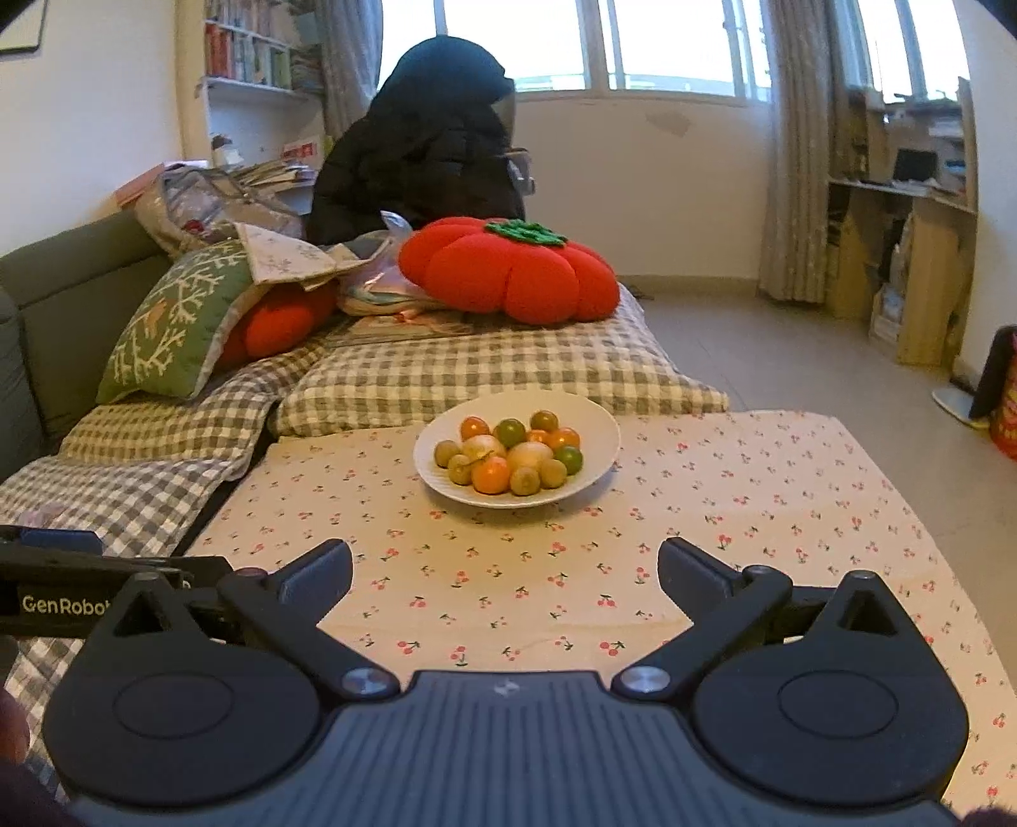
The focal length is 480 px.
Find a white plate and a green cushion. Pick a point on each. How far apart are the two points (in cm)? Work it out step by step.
White plate: pixel (580, 415), depth ≈ 52.2 cm
Green cushion: pixel (167, 351), depth ≈ 57.5 cm
Difference across the image ≈ 60.2 cm
Depth difference = 57.5 - 52.2 = 5.3 cm
Total distance = √(difference across the image² + depth difference²) = √(60.2² + 5.3²) = 60.4 cm
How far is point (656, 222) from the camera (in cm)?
219.1
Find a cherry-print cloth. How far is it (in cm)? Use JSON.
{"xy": [453, 587], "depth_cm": 37.6}
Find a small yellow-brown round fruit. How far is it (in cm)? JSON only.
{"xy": [446, 449], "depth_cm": 47.5}
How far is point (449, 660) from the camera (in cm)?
31.4
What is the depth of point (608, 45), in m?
1.768
